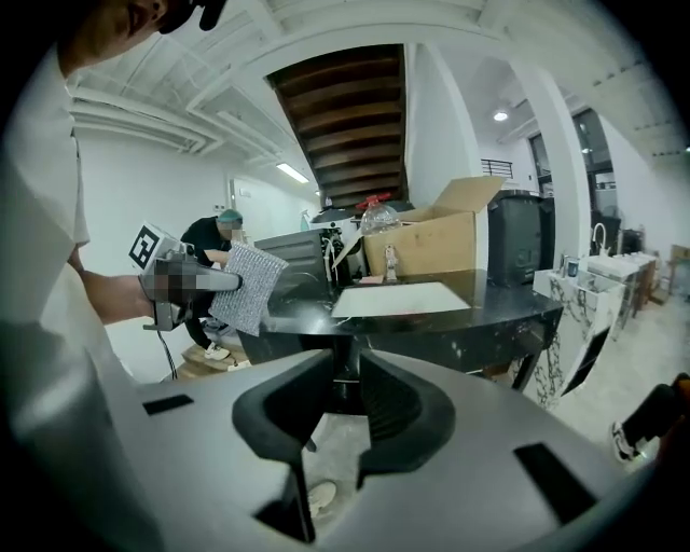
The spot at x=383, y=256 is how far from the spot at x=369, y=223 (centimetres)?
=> 23.0
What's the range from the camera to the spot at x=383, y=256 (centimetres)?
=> 80.4
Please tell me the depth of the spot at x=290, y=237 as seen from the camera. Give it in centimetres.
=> 98.5
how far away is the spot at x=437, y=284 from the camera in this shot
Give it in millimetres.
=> 632
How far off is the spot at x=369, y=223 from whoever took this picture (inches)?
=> 35.8
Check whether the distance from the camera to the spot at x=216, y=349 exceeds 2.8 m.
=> no
